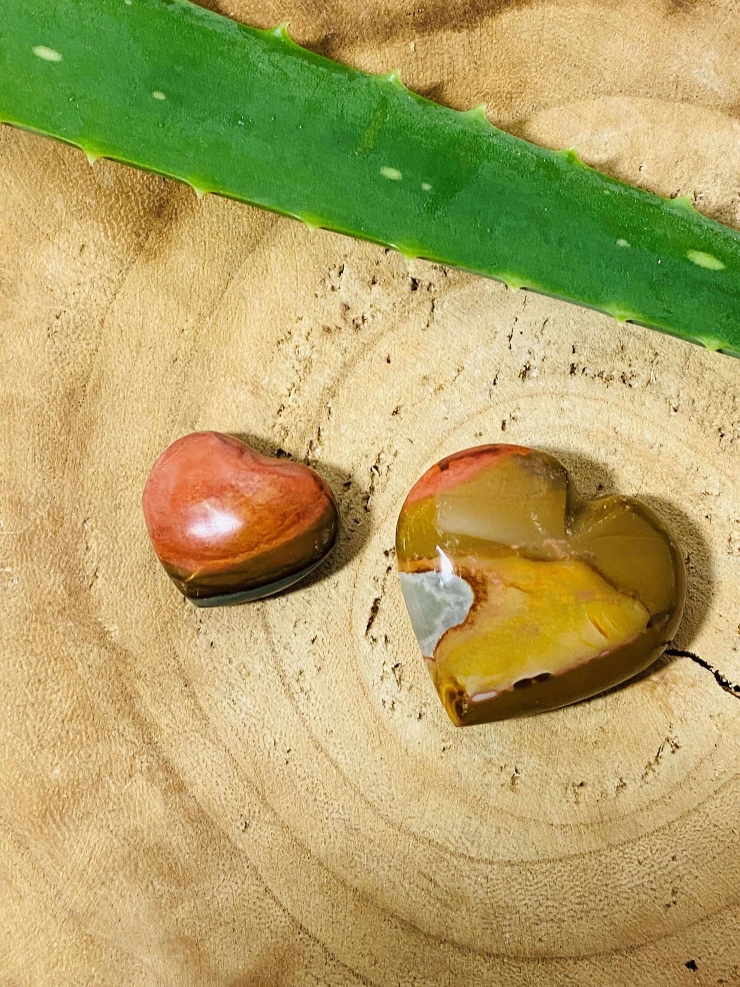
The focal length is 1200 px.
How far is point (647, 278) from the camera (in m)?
0.188
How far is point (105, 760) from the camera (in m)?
0.194
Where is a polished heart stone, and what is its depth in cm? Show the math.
Position in the image: (530, 583)
Opposite edges: (398, 524), (666, 645)
Span in pixels = sqrt((666 - 398)^2 + (645 - 524)^2) = 294 px
True span ≈ 4.5 cm
Depth = focal length * true span / span in pixels = 1200 * 4.5 / 294 = 18.4 cm
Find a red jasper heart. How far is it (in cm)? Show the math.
Position in the image: (236, 518)
Opposite edges: (143, 495), (333, 546)
Span in pixels = sqrt((333 - 143)^2 + (546 - 495)^2) = 197 px
True span ≈ 3.0 cm
Depth = focal length * true span / span in pixels = 1200 * 3.0 / 197 = 18.3 cm
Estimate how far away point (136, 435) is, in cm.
19.4
